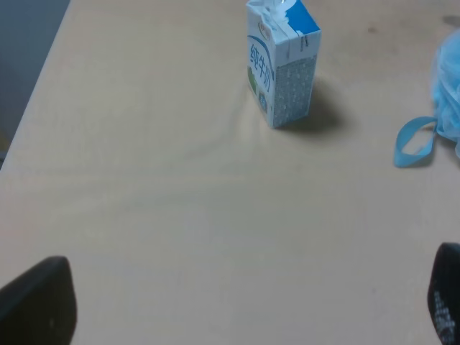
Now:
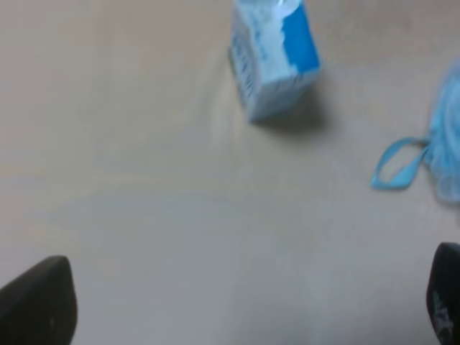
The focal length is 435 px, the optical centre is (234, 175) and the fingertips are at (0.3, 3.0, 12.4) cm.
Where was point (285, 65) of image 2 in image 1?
[292, 32]
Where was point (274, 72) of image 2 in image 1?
[283, 37]
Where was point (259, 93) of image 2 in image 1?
[275, 65]
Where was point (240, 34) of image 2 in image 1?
[254, 36]
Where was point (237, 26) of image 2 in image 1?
[251, 30]
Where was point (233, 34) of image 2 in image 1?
[249, 47]
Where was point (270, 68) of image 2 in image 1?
[280, 35]
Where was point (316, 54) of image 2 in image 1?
[316, 25]
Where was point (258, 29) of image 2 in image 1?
[267, 18]
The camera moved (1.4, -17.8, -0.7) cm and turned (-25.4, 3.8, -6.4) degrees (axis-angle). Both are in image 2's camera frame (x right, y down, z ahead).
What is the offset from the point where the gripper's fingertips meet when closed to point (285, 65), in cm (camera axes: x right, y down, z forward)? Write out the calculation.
Match in image 1: (292, 32)
Lens distortion: small
Corrected for the turn = (292, 32) rotated by (25.4, -3.8, 6.4) degrees = (309, -226)
Parallax in y = -226 - 65 = -291 px
Pixels from centre = -226 - 175 = -401 px
Depth = (focal length * move down - pixels from centre * move ahead) / parallax = (435 * (-17.8) - (-401) * (-0.7)) / (-291) = (-7743 - 280.7) / (-291) = -8023.7 / (-291) = 27.6 cm
Right of the camera = (x - centre x) * depth / focal length = (285 - 234) * 27.6 / 435 = 3.2 cm
Down from the camera = (y - centre y) * depth / focal length = (65 - 175) * 27.6 / 435 = -7.0 cm
From the fingertips = (right, down, depth) - fingertips = (3.2, -7.0, 27.6) - (0.3, 3.0, 12.4) = (2.9, -10.0, 15.2) cm
Would the fingertips close on that exact spot? no
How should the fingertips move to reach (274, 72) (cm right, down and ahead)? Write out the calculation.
Match in image 1: (283, 37)
Lens distortion: small
Corrected for the turn = (283, 37) rotated by (25.4, -3.8, 6.4) degrees = (296, -220)
Parallax in y = -220 - 72 = -292 px
Pixels from centre = -220 - 175 = -395 px
Depth = (focal length * move down - pixels from centre * move ahead) / parallax = (435 * (-17.8) - (-395) * (-0.7)) / (-292) = (-7743 - 276.5) / (-292) = -8019.5 / (-292) = 27.5 cm
Right of the camera = (x - centre x) * depth / focal length = (274 - 234) * 27.5 / 435 = 2.5 cm
Down from the camera = (y - centre y) * depth / focal length = (72 - 175) * 27.5 / 435 = -6.5 cm
From the fingertips = (right, down, depth) - fingertips = (2.5, -6.5, 27.5) - (0.3, 3.0, 12.4) = (2.2, -9.5, 15.1) cm
Would the fingertips close on that exact spot? no
